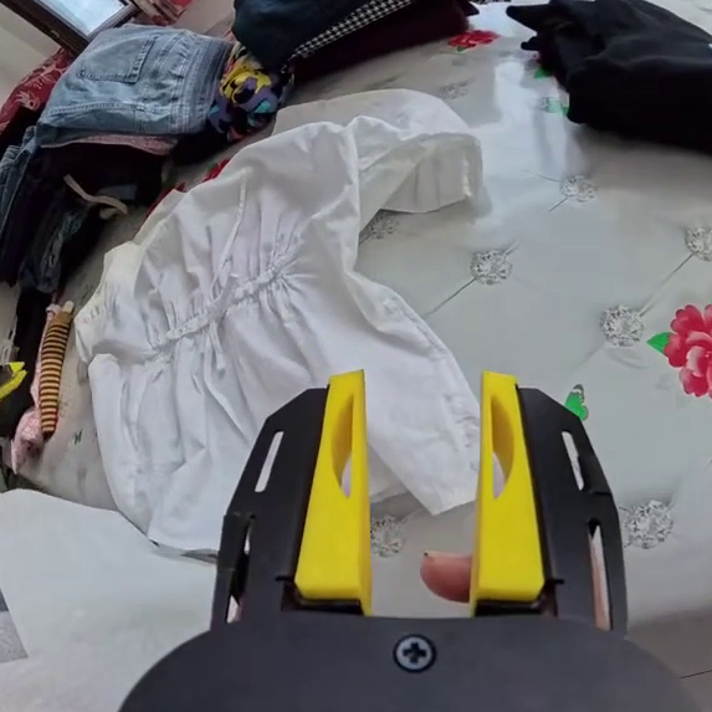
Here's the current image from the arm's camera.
Checking the spot at pixel 677,423 against the spot at pixel 282,641, the one with less depth is the spot at pixel 282,641.
Going straight from the spot at pixel 440,210 to the spot at pixel 623,399 covers two hundred thirty-six millimetres.
The depth of the spot at pixel 440,210 is three hundred nineteen millimetres.
